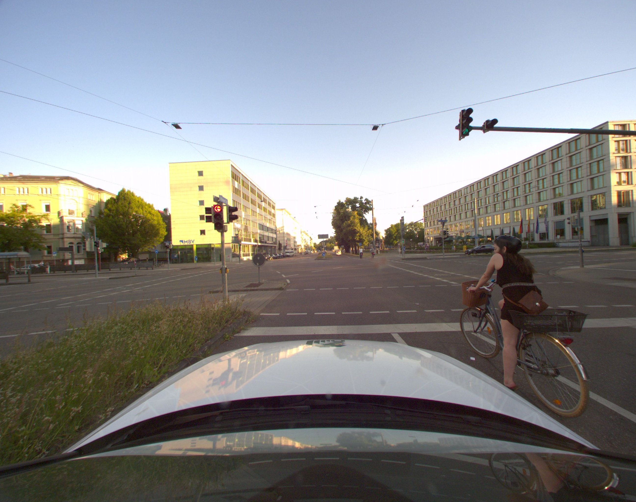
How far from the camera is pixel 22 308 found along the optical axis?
9424mm

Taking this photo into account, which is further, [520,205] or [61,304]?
[520,205]

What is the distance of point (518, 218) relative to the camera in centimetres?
6525

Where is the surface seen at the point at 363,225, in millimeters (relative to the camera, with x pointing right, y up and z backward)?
(10493, 6148, -60484)

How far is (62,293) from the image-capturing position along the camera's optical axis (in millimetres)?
12971

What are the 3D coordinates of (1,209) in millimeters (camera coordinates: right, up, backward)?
(-59360, 7221, -43963)

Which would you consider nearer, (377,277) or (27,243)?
(377,277)

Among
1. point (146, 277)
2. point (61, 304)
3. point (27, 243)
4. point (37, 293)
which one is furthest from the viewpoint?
point (27, 243)

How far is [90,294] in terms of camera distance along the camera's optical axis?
1230cm

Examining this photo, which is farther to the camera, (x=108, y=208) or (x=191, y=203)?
(x=191, y=203)

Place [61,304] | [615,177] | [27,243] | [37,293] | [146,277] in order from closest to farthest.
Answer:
[61,304] < [37,293] < [146,277] < [27,243] < [615,177]

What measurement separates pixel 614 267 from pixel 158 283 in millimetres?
26893

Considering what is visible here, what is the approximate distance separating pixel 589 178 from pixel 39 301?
7738cm

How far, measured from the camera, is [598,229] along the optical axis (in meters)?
46.3

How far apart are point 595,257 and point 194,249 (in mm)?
56882

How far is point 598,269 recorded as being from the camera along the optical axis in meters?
12.8

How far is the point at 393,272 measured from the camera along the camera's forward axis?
15512 millimetres

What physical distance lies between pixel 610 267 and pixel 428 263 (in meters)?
9.91

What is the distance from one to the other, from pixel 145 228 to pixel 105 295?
44395mm

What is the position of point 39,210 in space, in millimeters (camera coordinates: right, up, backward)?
(-51642, 6980, -43361)

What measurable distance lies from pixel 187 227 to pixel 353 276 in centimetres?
5175

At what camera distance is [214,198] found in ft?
25.2

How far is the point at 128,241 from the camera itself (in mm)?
46023
